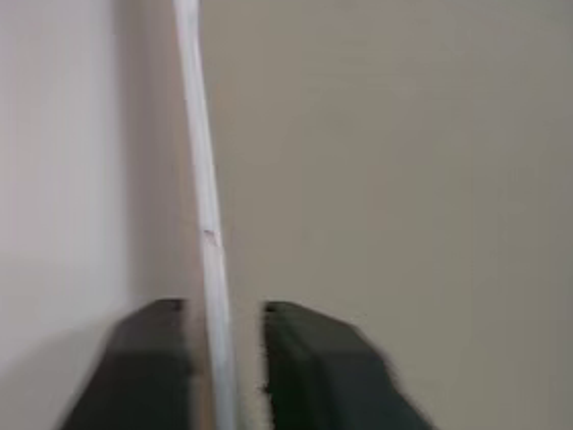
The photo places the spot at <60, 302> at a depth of 120 millimeters.
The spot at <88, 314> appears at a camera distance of 120 millimeters.
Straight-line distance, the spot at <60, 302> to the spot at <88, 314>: 5 millimeters.
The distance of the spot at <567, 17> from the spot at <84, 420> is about 133 millimeters.
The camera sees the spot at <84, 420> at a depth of 69 millimeters.
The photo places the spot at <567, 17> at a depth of 166 millimeters.
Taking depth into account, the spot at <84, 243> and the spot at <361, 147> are 50 millimeters apart.
